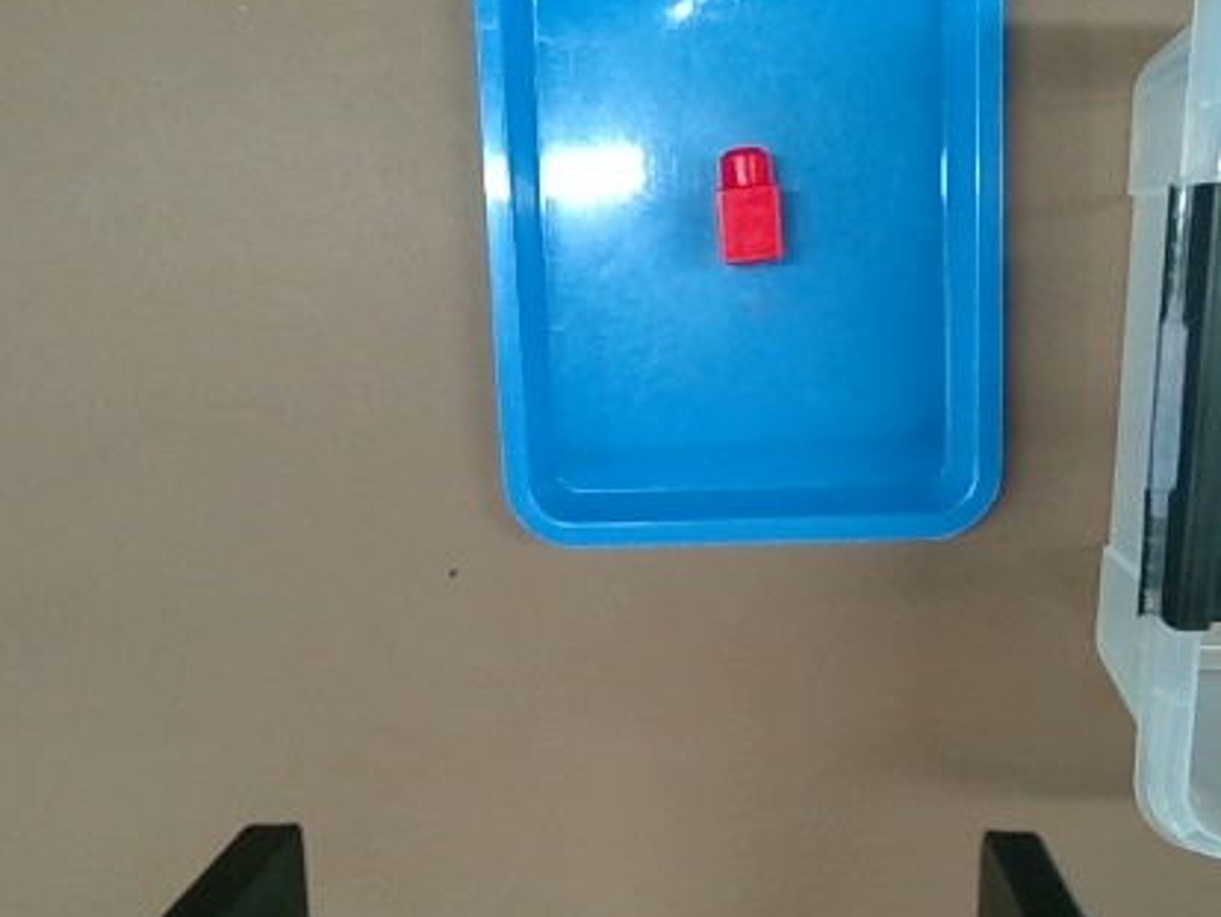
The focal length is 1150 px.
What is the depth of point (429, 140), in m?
0.61
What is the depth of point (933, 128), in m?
0.60
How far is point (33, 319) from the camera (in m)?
0.64
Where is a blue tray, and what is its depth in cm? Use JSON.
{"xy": [694, 396], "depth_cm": 63.1}
